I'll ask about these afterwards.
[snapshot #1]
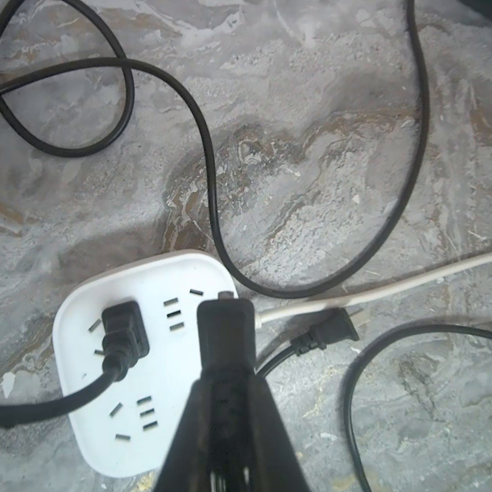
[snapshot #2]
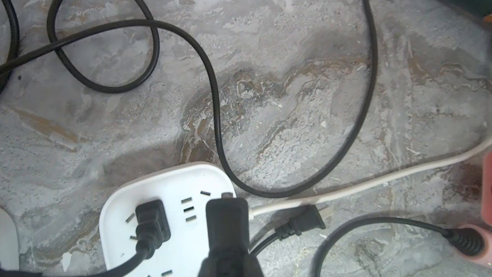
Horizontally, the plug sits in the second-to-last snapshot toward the left.
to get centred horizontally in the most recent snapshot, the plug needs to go right.
